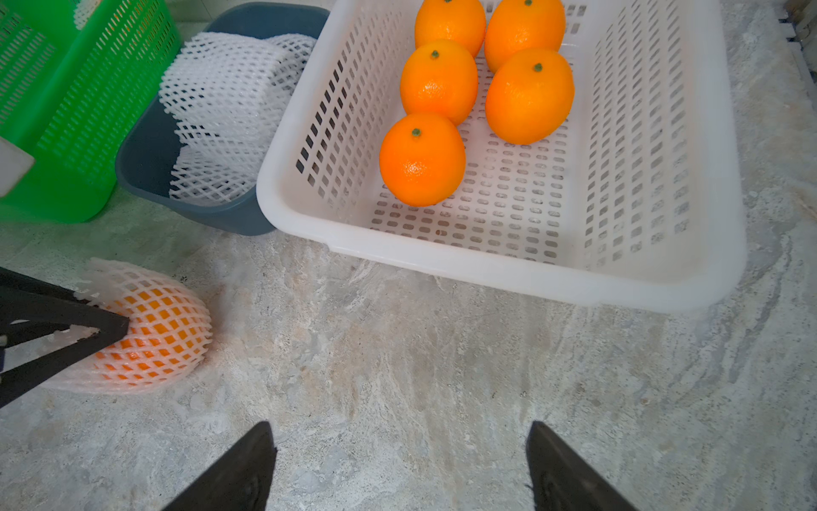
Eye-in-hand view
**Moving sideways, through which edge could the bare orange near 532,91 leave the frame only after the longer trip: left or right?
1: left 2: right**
1: left

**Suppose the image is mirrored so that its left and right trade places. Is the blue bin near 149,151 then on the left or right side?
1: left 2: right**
2: right

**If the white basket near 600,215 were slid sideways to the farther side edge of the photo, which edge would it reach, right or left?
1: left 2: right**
1: left

